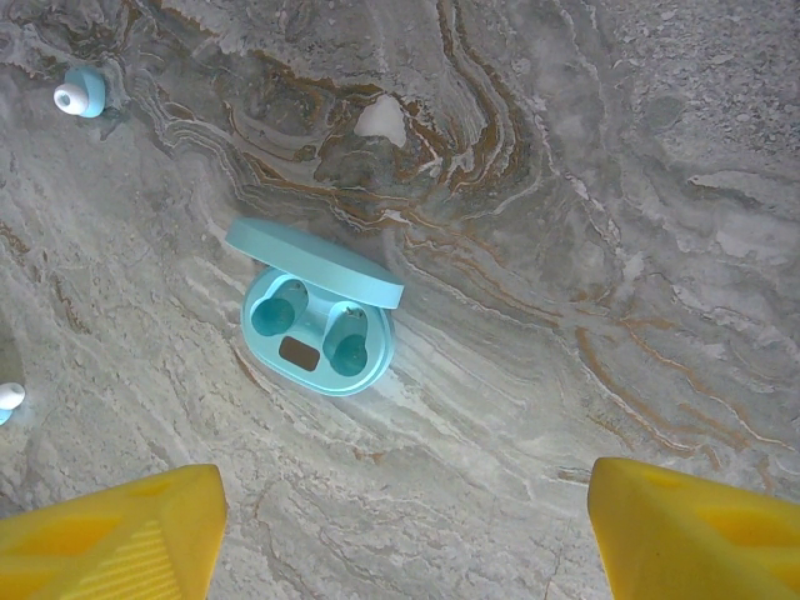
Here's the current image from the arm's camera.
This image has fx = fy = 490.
I need to center on the light blue charging case at (319, 328). Shift left or right?
Left.
How much does the wrist need to advance for the fingertips to be even with the light blue charging case at (319, 328)? (Unit: cm)
8.3 cm.
